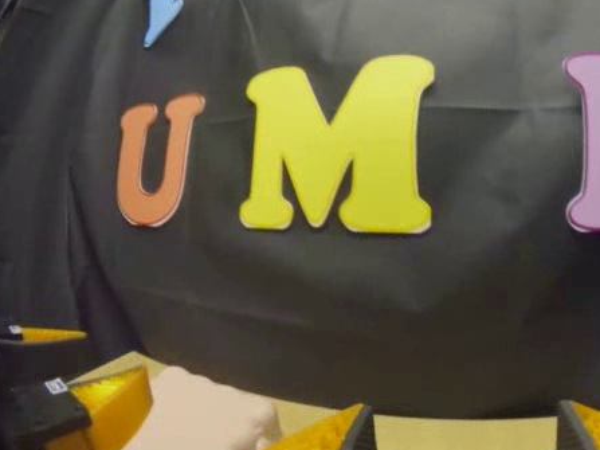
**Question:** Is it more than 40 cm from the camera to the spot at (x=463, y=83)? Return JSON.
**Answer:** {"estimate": true}

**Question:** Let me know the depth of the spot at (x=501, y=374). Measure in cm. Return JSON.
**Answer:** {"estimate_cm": 67.4}

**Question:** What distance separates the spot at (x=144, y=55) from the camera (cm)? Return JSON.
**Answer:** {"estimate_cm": 101.1}

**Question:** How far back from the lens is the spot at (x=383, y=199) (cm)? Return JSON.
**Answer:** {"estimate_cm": 73.7}

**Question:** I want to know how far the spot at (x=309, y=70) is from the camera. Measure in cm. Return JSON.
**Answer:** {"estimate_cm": 80.0}

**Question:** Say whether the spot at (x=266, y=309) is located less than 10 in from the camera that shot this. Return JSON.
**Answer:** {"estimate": false}

